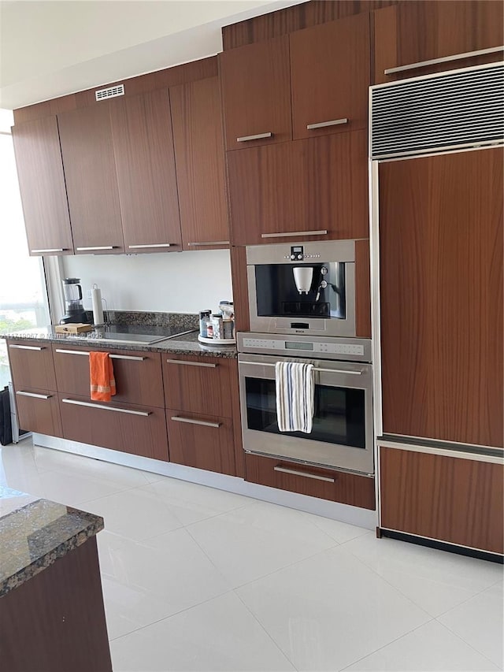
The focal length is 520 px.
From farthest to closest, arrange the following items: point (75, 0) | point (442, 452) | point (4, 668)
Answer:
point (75, 0)
point (442, 452)
point (4, 668)

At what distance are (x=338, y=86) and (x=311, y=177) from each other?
0.39m

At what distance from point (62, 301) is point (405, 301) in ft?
10.5

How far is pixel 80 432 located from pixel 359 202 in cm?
244

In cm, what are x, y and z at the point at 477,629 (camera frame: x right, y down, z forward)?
(81, 105, 187)

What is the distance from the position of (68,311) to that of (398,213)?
271 centimetres

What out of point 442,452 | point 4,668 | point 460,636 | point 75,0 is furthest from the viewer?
point 75,0

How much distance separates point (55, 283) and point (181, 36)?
251cm

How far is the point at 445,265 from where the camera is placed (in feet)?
6.94

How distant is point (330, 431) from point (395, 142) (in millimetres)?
1350

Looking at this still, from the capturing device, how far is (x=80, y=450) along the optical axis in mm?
3703

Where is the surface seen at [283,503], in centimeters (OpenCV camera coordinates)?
(17, 91, 284)

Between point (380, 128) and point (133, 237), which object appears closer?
point (380, 128)

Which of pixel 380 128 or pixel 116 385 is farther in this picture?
pixel 116 385

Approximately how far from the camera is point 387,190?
2176 millimetres

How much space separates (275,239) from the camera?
257cm

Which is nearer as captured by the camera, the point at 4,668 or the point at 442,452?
the point at 4,668

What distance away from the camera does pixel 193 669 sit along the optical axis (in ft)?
5.80

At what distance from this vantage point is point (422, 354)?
7.31ft

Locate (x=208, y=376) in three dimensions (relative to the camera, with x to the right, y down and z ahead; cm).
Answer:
(-24, 22, 291)

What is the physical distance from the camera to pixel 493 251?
201 centimetres

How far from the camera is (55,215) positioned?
12.2ft

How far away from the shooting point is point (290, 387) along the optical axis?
2562 millimetres
